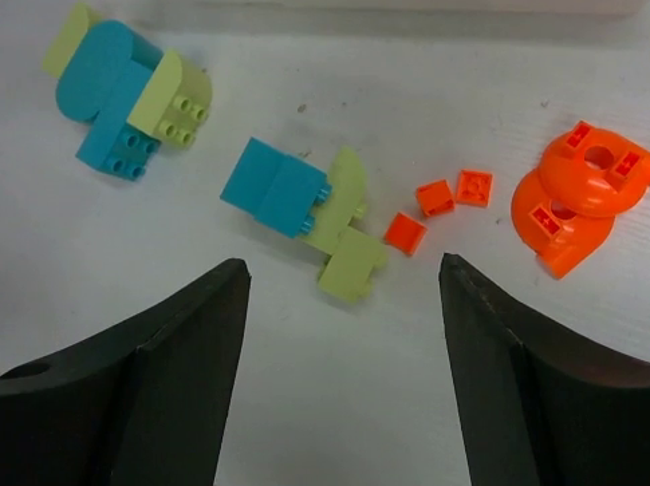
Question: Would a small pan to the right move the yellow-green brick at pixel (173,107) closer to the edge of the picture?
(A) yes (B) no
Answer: (A)

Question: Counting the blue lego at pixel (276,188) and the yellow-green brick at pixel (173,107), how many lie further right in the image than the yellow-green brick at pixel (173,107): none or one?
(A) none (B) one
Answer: (B)

